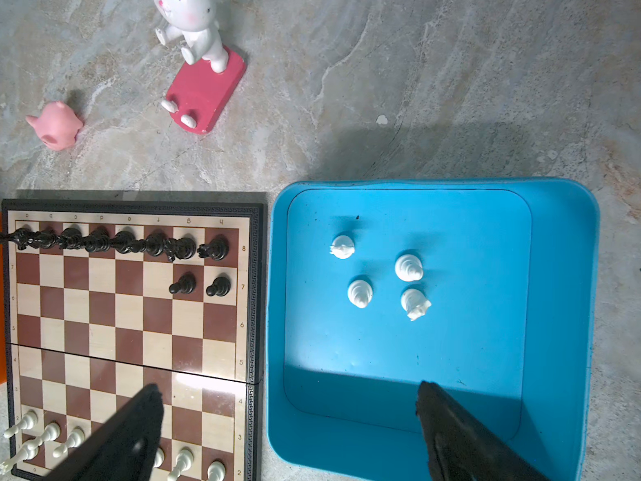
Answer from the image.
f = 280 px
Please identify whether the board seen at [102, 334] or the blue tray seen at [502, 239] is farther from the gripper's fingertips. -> board
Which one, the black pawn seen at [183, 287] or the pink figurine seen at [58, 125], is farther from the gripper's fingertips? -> pink figurine
